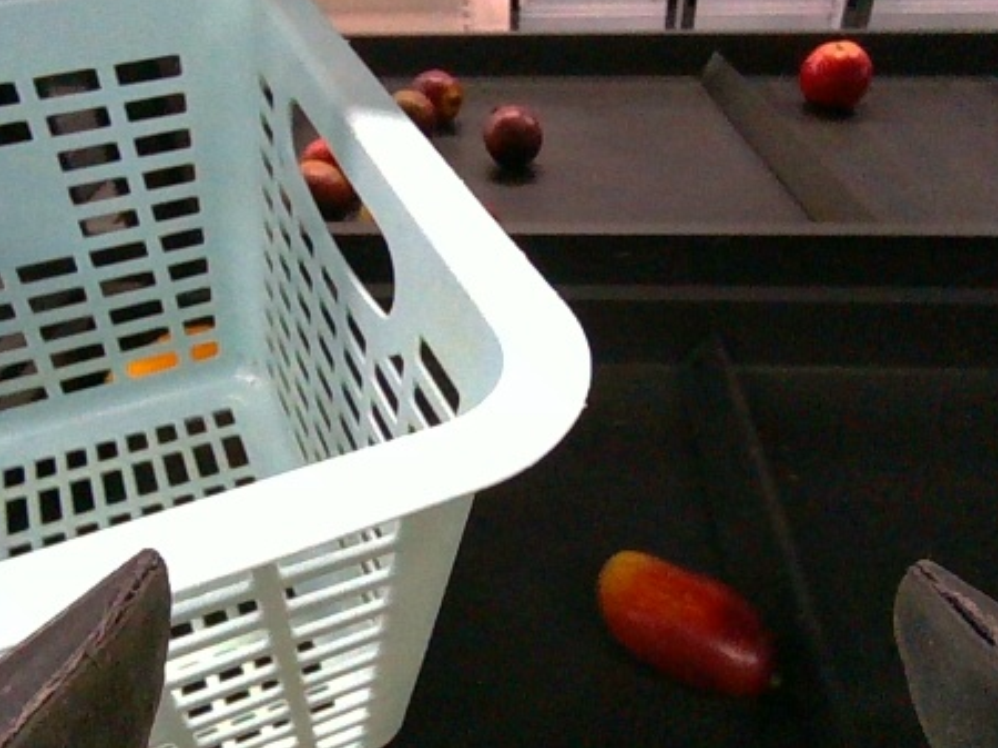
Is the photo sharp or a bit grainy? A bit grainy and soft
Width of the reddish-orange oblong fruit near x=686, y=620 please. Give it in millimetres. 68 millimeters
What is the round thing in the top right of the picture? A red, apple-like fruit
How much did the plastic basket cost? Can't tell from the photo
